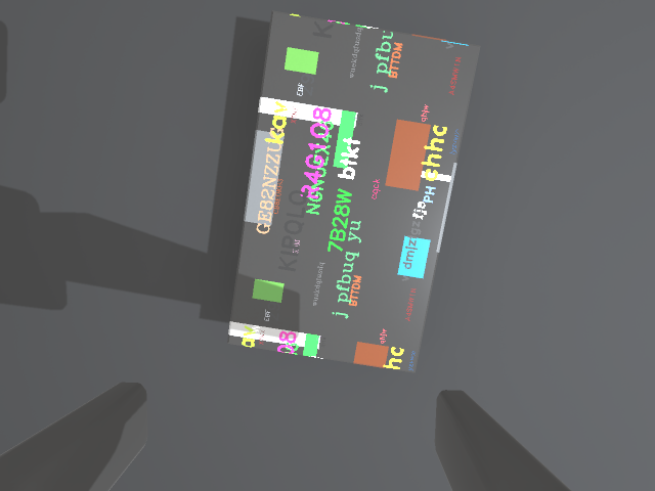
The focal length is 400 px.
Q: Answer this for the image: the box located at (348,189) closer to the camera than the spot at (116,171)? Answer yes or no.
A: yes
Q: Give me the depth of the spot at (80,206). In inches, please. Just the number.
A: 7
Q: how about the spot at (18,375), is it farther than 20 inches from the camera
Answer yes or no.
A: no
